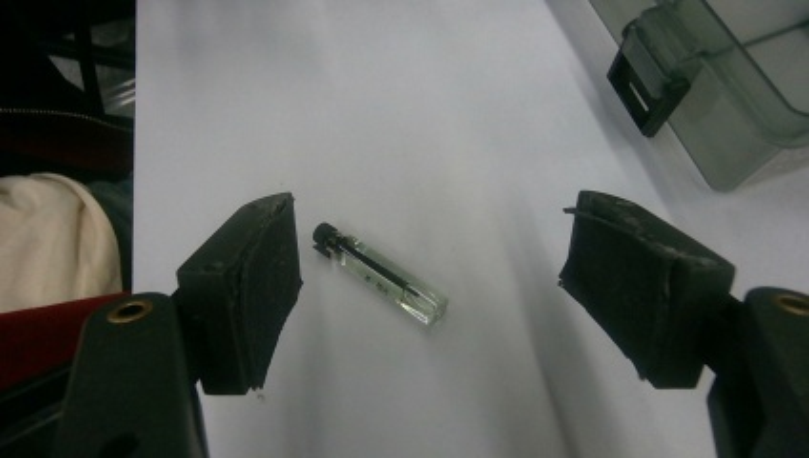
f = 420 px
true width of the vial at (416, 298) (cm): 1.0
longest extent of the vial at (416, 298) (cm): 5.2
depth to the vial at (416, 298) (cm): 13.1
